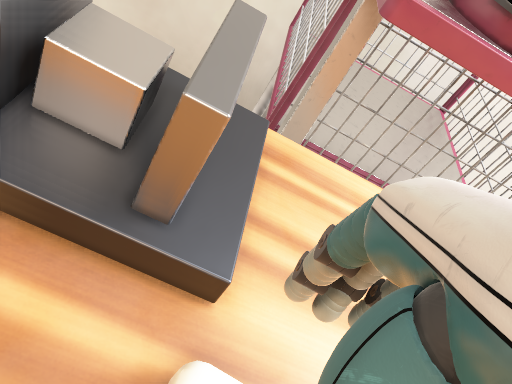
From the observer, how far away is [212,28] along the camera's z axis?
1.519 meters

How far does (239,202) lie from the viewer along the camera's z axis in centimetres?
31.0

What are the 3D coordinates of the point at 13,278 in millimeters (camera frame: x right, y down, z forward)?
(-121, 43, 232)

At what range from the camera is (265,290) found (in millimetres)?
304

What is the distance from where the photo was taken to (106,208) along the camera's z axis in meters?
0.256

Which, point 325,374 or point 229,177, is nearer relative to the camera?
point 325,374

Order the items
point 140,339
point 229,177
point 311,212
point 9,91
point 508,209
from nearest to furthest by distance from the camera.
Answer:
point 508,209 → point 140,339 → point 9,91 → point 229,177 → point 311,212

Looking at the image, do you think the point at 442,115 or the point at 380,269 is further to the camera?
the point at 442,115

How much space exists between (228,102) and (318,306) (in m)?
0.105

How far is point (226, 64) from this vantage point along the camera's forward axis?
24.7 centimetres

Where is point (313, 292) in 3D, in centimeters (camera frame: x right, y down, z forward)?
(2.5, 4.4, 20.3)

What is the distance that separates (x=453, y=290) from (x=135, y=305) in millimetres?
206

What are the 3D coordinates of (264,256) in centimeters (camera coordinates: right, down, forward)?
(0.6, 4.5, 32.4)

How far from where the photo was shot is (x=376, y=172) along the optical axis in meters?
0.911

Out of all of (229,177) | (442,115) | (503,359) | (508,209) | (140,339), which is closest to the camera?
(503,359)

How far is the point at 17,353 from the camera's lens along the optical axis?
8.28 inches

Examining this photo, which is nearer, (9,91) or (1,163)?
(1,163)

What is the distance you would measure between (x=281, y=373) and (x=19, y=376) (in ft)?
0.450

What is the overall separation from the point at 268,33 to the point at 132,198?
1.342m

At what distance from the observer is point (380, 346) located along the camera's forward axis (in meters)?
0.085

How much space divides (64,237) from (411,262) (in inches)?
8.33

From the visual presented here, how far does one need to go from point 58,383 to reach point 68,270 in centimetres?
6.0

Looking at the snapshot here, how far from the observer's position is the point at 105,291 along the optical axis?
0.251 metres
